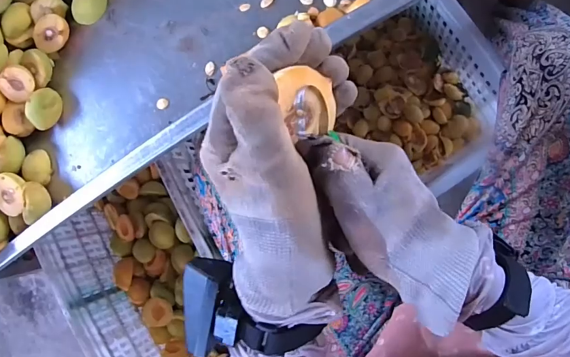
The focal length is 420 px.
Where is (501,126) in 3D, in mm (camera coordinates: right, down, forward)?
(228, -52, 395)

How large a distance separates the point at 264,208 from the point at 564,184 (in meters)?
0.317

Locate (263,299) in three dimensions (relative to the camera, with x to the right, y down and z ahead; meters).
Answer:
(-0.013, 0.072, 0.241)

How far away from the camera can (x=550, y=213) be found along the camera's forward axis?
1.195 feet

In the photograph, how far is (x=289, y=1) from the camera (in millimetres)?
451

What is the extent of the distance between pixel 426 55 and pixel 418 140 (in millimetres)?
155

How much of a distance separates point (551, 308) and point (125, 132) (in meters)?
0.496

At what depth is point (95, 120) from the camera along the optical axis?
515 millimetres

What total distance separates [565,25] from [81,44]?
2.027 feet

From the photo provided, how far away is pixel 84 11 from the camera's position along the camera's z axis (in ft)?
1.665

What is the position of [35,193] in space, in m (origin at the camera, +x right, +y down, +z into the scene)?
(-0.342, 0.025, 0.501)

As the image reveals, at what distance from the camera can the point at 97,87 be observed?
516 millimetres

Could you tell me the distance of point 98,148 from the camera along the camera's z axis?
0.516m

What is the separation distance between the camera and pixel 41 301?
1000 millimetres

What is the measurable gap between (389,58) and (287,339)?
1.958ft

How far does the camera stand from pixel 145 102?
499mm

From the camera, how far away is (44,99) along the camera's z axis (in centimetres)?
51.1
